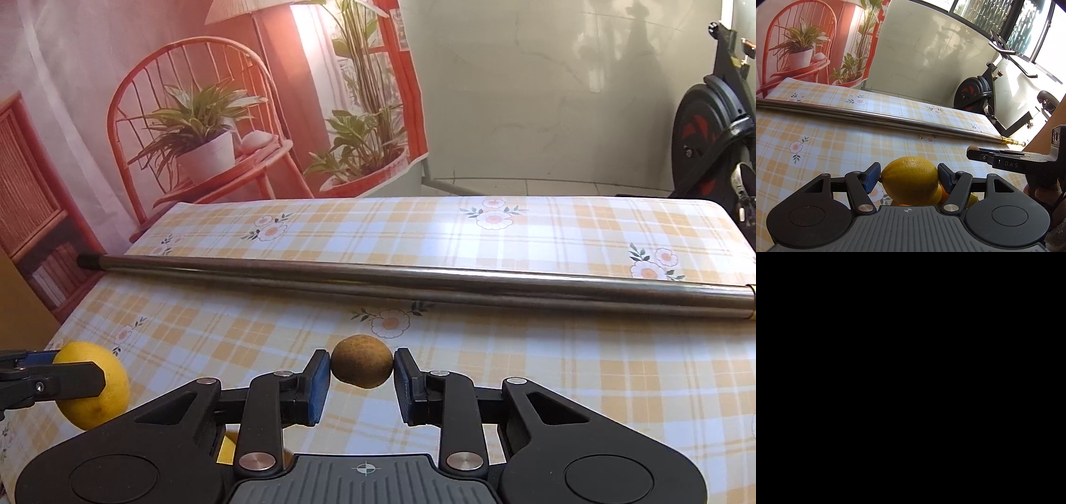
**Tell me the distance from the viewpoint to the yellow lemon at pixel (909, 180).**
118 millimetres

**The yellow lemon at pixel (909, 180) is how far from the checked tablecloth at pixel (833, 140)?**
221 millimetres

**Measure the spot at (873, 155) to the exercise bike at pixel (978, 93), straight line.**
1185 millimetres

